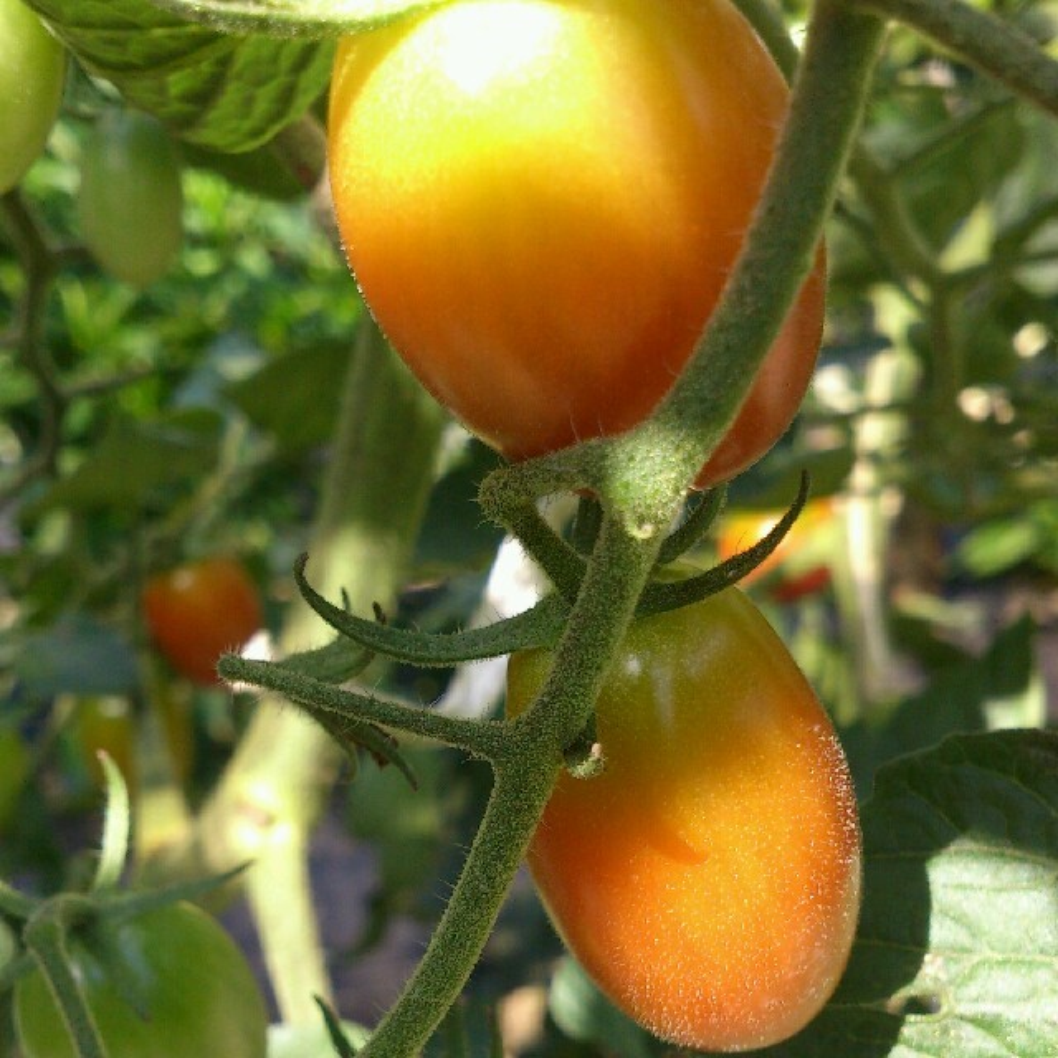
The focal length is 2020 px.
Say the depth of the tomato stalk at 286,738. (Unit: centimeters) 35.2 centimeters
